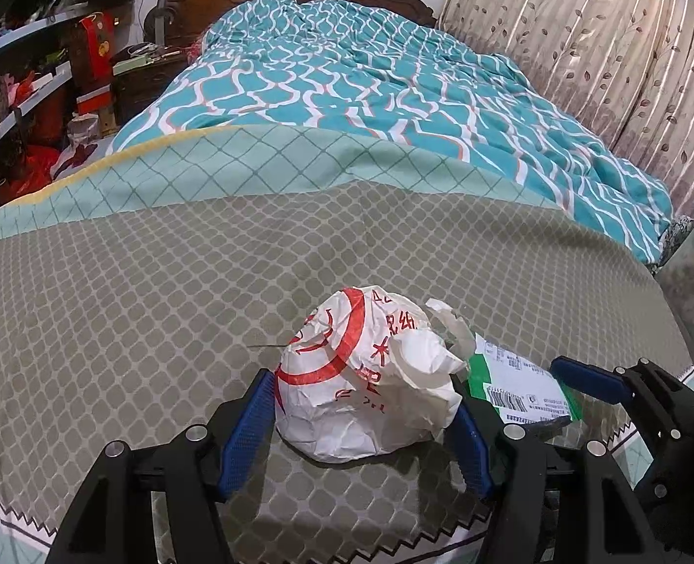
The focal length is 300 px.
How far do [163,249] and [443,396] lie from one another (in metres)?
0.186

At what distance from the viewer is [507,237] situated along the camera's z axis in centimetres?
23.7

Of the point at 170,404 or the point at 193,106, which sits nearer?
the point at 170,404

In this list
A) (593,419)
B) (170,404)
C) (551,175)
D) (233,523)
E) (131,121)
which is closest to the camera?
(233,523)

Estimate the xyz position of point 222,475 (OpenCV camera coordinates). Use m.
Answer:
(-0.032, 0.047, 0.059)

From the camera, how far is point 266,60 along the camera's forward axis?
0.636m

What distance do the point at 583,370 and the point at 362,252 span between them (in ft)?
0.523

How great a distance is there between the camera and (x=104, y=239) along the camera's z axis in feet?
0.563

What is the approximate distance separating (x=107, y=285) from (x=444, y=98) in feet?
2.259

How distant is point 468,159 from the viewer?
29.3cm

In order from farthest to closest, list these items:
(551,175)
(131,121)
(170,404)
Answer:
(551,175)
(131,121)
(170,404)

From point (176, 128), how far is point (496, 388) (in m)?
0.385

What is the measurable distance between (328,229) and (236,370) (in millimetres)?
110

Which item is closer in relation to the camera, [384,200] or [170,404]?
[170,404]

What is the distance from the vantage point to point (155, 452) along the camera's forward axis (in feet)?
0.211

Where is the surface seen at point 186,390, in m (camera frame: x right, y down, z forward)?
(-0.074, 0.048, 0.117)

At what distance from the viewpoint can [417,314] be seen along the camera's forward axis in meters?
0.098

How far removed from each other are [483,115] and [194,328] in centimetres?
57.7

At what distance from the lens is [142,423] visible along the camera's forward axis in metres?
0.101

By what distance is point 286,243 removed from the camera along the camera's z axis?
18.6cm

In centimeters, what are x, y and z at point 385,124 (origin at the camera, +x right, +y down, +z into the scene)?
(4.3, -18.3, 31.5)

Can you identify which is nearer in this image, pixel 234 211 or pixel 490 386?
pixel 490 386

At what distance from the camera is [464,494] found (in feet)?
0.347
